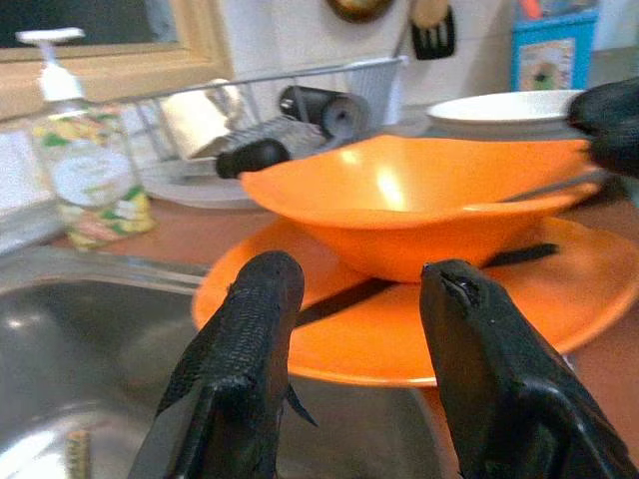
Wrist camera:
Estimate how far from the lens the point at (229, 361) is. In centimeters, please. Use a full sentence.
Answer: The point at (229, 361) lies at roughly 6.1 cm from the camera.
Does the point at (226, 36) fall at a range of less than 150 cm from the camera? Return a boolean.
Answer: True
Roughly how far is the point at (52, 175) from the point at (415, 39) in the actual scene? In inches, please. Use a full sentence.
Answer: The point at (415, 39) lies at a distance from the point at (52, 175) of about 24.2 in.
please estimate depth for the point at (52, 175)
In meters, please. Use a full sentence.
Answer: Measured from the camera, the point at (52, 175) is 0.344 m away.
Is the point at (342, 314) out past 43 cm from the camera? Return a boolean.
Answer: False
